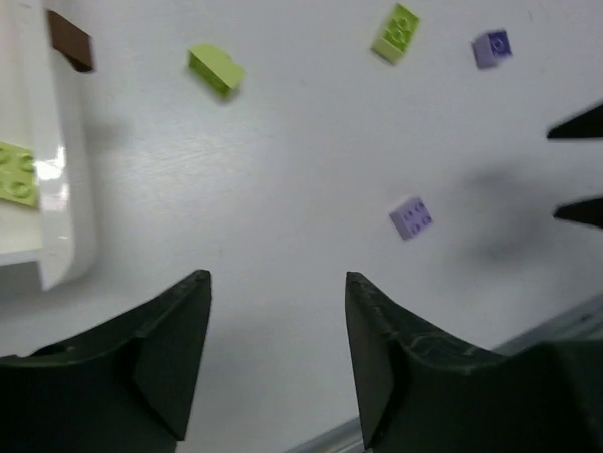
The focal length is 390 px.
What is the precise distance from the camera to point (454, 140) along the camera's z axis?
45.5cm

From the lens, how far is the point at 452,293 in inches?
17.45

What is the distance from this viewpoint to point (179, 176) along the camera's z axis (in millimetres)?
352

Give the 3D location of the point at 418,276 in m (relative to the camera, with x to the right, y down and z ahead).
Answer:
(0.127, 0.054, 0.430)

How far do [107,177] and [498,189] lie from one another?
1.392 ft

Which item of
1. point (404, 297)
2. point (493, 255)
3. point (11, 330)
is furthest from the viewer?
point (493, 255)

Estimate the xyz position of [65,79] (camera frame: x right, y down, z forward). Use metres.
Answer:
(-0.130, -0.081, 0.213)

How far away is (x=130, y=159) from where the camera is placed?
0.339 m

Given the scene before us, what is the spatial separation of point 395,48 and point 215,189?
23.7 centimetres

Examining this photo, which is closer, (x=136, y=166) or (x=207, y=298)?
(x=207, y=298)

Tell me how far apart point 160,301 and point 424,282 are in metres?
0.369

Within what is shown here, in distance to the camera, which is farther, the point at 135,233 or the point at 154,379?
the point at 135,233

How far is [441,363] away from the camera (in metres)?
0.064

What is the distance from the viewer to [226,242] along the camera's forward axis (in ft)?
1.192

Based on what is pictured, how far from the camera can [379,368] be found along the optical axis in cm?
8.8

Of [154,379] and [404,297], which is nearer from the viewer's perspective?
[154,379]

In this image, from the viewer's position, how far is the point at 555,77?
514 millimetres

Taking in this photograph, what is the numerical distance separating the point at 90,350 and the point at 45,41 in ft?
0.610

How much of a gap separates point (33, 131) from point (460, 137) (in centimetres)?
41.8

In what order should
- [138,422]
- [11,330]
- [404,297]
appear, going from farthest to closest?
[404,297] > [11,330] > [138,422]

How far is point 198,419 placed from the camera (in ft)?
1.136

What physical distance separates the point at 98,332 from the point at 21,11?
0.616ft

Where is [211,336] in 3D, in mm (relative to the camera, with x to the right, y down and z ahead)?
(-82, 100, 354)
